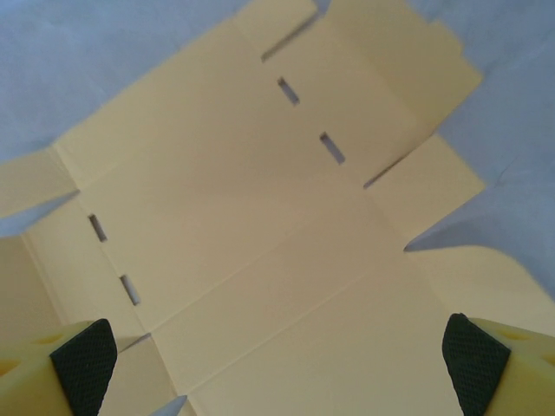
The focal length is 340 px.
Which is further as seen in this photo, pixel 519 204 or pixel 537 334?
pixel 519 204

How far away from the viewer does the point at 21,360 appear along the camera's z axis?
0.068m

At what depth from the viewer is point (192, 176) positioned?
0.210 metres

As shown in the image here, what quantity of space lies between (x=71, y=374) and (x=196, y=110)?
0.175 m

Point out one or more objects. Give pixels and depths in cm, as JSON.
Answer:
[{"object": "pale yellow-orange die-cut card sheet", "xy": [261, 225], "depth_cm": 19.5}]

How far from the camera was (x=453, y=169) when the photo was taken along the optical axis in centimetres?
18.0

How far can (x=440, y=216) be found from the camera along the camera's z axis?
17.7 cm

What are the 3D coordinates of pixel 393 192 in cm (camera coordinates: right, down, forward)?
(6.5, -0.9, 18.4)

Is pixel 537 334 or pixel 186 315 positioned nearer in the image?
pixel 537 334

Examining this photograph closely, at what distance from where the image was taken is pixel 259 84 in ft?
0.699

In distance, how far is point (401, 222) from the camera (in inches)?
7.11

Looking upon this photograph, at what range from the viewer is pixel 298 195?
0.195 m

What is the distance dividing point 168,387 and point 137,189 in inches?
4.68

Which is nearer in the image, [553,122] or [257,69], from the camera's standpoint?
[553,122]

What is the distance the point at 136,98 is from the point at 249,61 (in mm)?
81

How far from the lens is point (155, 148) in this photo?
21.9 centimetres

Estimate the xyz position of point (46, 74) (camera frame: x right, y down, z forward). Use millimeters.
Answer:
(-168, -100, 250)

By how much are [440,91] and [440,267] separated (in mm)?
98
